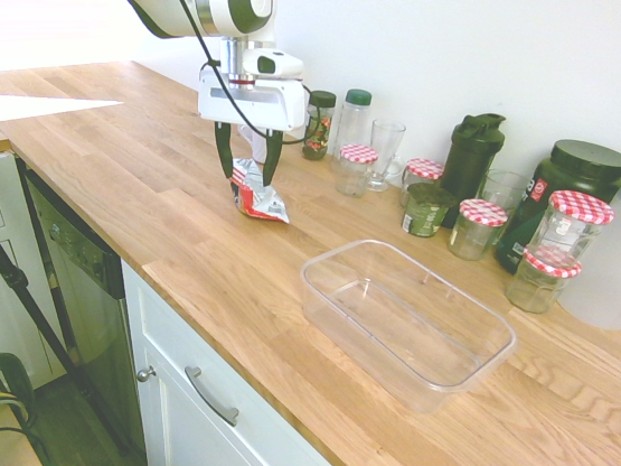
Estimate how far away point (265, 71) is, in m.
0.646
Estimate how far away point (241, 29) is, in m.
0.580
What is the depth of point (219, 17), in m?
0.561
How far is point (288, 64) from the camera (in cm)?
64.0
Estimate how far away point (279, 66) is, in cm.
63.2
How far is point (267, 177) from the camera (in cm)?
74.2
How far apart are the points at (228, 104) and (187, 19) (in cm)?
16.2
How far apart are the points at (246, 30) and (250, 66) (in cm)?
6.7
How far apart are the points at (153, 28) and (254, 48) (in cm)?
14.5
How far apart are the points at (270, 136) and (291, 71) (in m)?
0.102
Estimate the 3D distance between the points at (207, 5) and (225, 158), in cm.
26.3
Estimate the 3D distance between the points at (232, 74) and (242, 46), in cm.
5.0
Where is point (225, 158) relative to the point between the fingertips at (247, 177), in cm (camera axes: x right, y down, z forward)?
-4.0, -3.4, 0.1
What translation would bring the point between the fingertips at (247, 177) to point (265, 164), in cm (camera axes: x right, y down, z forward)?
3.2, -1.3, -4.6
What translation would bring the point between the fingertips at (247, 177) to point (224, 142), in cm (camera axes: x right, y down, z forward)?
-4.1, -5.9, -1.0
